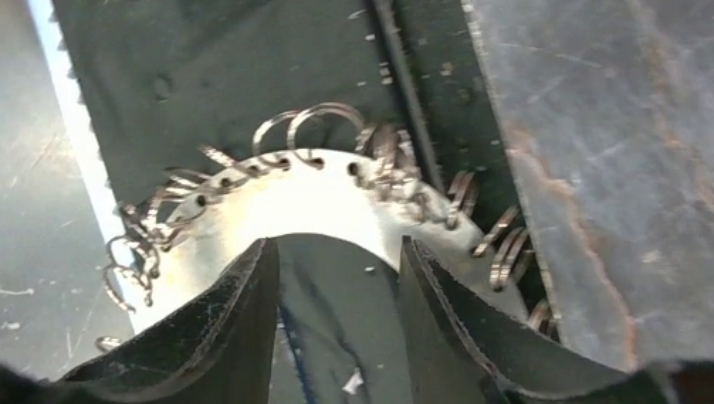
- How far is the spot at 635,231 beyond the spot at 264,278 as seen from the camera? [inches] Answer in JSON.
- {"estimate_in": 2}
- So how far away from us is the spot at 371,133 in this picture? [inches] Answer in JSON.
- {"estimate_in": 7}
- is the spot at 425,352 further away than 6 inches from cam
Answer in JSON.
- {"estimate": false}
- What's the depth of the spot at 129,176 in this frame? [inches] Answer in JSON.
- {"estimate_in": 9}
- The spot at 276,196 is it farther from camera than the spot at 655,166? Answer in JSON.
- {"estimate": true}
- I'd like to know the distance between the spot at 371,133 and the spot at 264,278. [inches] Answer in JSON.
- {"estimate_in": 3}
